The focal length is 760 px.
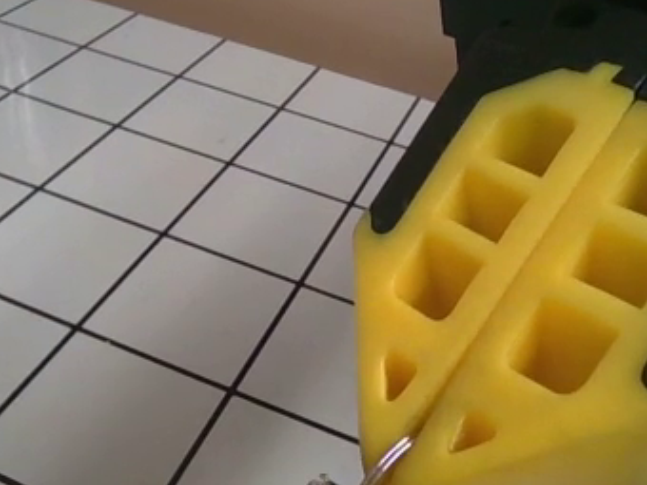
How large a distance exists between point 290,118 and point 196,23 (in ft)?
0.795

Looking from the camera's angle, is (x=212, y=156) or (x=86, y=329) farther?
(x=212, y=156)

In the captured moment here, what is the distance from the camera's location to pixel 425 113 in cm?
68.5

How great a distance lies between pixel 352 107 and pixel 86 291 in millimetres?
317

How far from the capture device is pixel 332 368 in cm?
43.4

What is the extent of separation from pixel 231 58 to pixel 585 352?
0.660m

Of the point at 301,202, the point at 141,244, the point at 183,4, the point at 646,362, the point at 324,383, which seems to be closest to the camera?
the point at 646,362

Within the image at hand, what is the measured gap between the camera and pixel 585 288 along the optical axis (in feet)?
0.311

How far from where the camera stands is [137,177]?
55.1 cm

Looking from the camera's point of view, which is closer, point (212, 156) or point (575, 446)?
point (575, 446)

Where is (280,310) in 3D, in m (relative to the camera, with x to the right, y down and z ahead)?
(-0.027, 0.043, 0.464)

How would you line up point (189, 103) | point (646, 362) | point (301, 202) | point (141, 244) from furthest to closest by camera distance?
point (189, 103)
point (301, 202)
point (141, 244)
point (646, 362)

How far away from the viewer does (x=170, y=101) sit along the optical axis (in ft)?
2.097

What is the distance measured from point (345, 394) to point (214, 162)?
237mm

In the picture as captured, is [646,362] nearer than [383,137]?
Yes

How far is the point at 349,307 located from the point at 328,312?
0.048ft

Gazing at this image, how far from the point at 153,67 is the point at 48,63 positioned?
0.091 m

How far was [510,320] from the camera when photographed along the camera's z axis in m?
0.097

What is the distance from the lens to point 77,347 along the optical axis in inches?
16.48

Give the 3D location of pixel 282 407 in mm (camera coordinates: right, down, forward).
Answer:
(-22, 90, 406)

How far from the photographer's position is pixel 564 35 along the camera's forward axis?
112 mm

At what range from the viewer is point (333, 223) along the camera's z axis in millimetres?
540

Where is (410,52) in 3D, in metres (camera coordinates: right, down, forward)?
(0.084, -0.186, 0.751)
